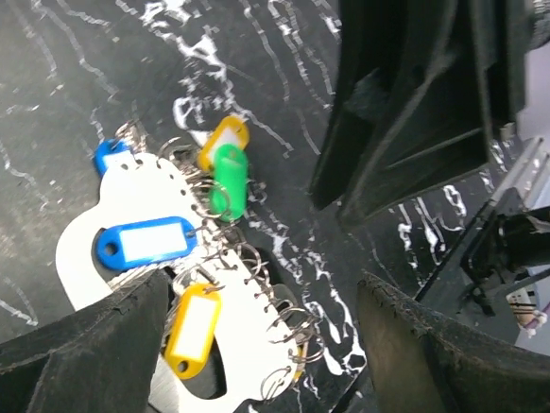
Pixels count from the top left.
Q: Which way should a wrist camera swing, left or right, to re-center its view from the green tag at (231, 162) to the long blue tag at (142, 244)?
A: left
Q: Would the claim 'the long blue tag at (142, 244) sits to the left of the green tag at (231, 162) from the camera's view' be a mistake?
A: no
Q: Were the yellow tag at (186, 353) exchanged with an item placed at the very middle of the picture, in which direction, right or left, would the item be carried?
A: left
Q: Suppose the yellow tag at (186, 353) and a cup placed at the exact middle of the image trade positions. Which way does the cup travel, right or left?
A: left
